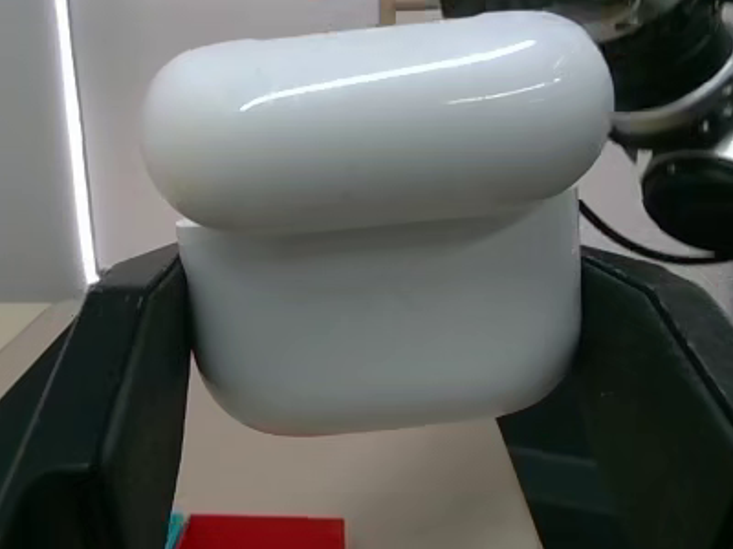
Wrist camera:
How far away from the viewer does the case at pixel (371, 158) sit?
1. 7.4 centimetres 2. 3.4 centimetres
1. 7.4 centimetres
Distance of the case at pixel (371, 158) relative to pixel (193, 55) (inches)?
0.9 inches
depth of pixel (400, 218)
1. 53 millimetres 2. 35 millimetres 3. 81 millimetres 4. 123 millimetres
3. 81 millimetres
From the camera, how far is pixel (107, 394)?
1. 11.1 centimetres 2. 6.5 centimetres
2. 6.5 centimetres
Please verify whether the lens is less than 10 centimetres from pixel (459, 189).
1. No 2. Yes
2. Yes
